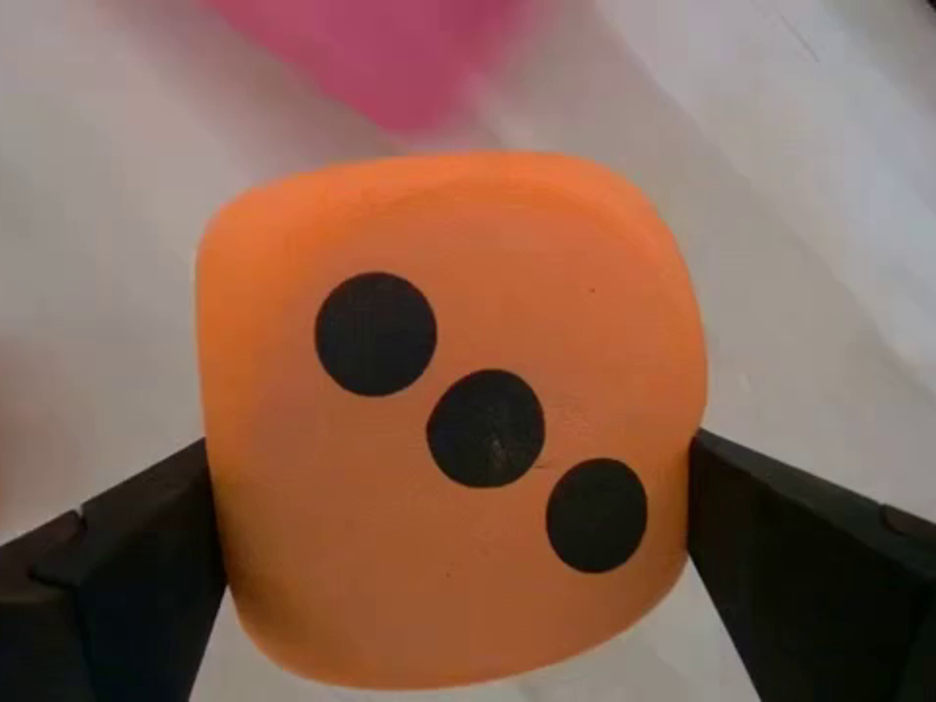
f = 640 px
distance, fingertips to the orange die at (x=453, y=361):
2.9cm
